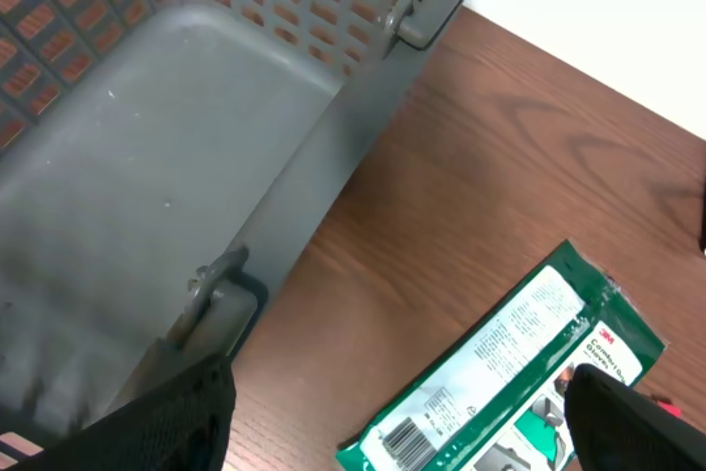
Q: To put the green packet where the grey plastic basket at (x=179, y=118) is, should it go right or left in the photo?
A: left
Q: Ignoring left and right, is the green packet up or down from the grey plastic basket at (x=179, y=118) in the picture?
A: down
